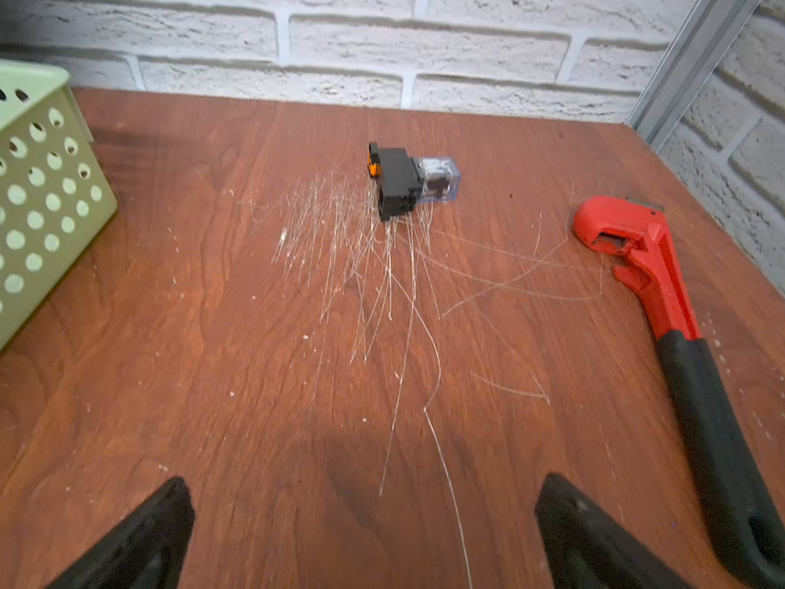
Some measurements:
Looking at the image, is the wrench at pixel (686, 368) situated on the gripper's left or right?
right
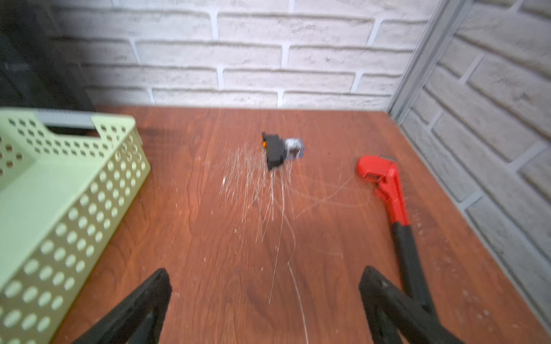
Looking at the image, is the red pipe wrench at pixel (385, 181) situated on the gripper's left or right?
right
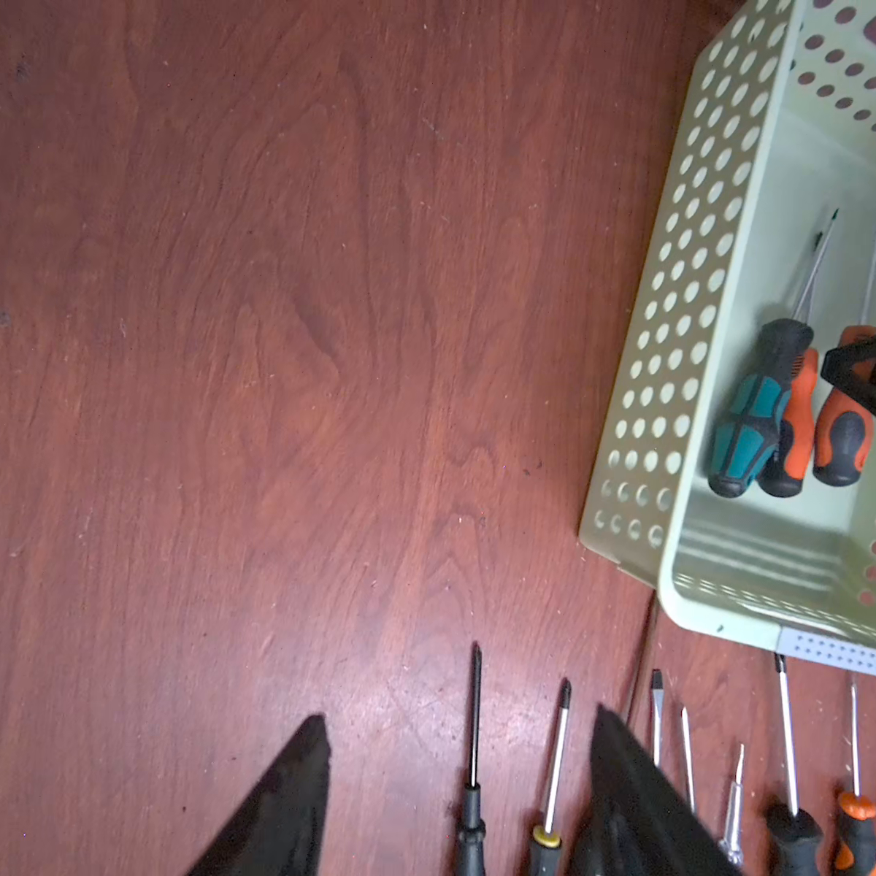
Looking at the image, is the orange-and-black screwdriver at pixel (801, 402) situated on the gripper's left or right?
right
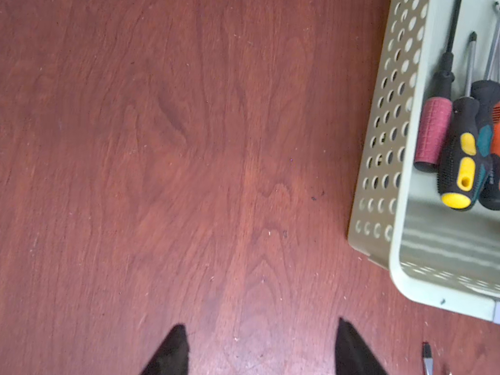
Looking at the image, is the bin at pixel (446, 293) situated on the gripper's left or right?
right
